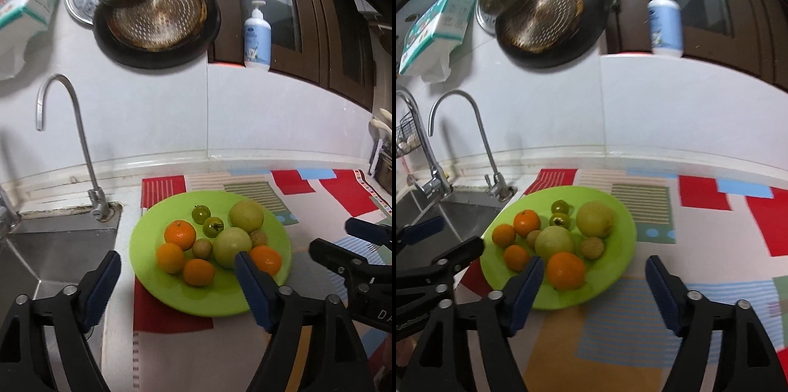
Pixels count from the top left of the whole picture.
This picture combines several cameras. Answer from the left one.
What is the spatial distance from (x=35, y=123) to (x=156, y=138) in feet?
0.916

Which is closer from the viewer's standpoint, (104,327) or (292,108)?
(104,327)

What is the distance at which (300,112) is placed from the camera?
1.206ft

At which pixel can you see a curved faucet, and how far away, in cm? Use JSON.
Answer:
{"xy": [84, 144], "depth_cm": 23.9}

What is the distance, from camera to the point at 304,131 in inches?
15.66

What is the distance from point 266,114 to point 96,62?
36.0 cm

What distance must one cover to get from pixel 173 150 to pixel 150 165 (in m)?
0.057

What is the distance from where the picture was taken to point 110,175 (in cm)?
36.3

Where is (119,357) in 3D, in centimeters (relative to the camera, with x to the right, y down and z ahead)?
(-6.7, 15.2, 11.2)

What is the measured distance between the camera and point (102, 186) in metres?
0.365

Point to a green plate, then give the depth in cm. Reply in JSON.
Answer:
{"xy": [209, 304], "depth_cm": 16.3}

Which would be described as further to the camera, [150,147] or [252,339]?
[150,147]

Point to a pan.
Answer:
[156, 27]

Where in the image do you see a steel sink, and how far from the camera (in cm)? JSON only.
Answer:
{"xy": [28, 256], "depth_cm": 22.5}

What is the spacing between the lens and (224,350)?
0.131m

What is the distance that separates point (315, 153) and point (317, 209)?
209mm

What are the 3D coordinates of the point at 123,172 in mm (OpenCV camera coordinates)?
(-152, -51, 364)

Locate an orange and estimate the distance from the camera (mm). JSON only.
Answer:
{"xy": [169, 257], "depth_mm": 190}

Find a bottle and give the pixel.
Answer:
[257, 39]

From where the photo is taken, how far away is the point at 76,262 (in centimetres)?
23.5

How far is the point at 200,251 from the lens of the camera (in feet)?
0.698

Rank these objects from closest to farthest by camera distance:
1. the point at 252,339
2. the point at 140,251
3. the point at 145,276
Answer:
the point at 252,339
the point at 145,276
the point at 140,251

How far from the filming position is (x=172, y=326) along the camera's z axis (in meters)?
0.151
